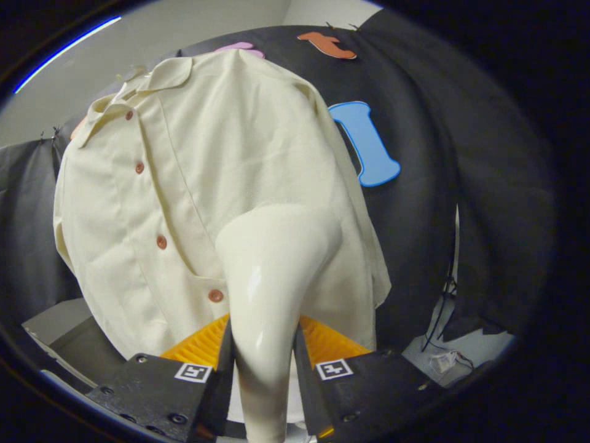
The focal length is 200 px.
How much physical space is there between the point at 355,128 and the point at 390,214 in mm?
300

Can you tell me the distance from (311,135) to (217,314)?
0.22m

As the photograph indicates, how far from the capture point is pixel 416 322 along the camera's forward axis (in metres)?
0.62

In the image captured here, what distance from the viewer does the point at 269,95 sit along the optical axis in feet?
0.60

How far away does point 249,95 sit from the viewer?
18.3cm

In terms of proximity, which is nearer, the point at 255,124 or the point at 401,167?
the point at 255,124

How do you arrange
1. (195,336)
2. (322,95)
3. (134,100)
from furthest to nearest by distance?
(322,95) → (134,100) → (195,336)

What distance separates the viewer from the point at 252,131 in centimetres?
18.3

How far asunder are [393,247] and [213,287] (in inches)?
21.14

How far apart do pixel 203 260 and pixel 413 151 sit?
0.65m

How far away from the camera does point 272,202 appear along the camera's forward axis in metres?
0.18

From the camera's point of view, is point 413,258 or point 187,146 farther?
point 413,258

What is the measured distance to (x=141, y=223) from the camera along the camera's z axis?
0.537 feet

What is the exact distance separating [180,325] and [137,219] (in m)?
0.14

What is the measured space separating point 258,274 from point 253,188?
9.7 cm

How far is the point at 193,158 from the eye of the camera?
172 millimetres

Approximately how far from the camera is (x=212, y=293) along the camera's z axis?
16.8 centimetres

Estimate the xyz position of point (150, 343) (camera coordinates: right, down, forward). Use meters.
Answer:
(-0.172, 0.176, 0.155)

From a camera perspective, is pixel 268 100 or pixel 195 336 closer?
pixel 195 336

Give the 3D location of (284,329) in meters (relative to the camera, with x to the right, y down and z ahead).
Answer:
(-0.004, 0.072, 0.102)

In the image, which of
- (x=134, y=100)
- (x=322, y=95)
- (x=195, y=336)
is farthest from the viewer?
(x=322, y=95)

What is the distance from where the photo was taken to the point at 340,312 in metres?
0.18

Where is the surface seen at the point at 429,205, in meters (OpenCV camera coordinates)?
(0.439, -0.062, 0.543)
